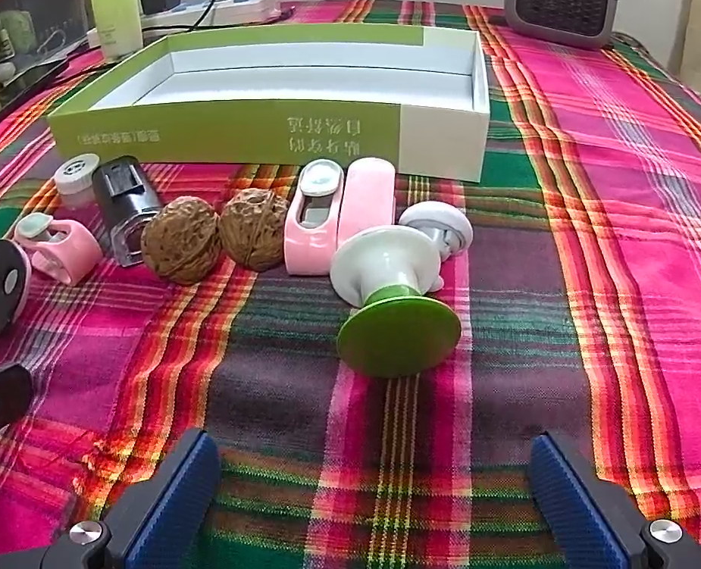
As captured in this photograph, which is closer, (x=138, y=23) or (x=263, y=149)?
(x=263, y=149)

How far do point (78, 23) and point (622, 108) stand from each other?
76.5cm

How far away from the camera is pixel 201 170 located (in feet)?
0.731

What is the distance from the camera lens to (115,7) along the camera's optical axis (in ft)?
1.226

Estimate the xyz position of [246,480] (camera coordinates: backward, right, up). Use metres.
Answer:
(-0.112, -0.027, -0.051)

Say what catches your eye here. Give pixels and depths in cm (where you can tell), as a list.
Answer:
- black stamp [126,207]: 16.9 cm
- pink holder [366,199]: 16.0 cm
- green-and-white stopper [395,298]: 11.3 cm
- white jar [77,173]: 20.0 cm
- pink clip [58,249]: 15.6 cm
- open green-and-white box [289,94]

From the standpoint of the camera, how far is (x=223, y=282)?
0.167 m

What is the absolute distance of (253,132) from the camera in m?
0.208

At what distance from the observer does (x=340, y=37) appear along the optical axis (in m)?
0.299

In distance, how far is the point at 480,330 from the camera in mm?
144

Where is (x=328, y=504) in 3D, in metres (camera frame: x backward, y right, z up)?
(-0.107, -0.006, -0.054)

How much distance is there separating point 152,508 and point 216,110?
17.7 centimetres

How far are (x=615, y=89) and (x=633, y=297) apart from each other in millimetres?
256

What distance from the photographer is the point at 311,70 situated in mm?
312

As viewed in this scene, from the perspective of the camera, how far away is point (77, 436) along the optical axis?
0.121 metres

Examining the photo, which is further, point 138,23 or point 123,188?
point 138,23

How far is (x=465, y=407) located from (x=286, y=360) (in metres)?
0.055

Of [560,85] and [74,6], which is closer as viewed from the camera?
[560,85]
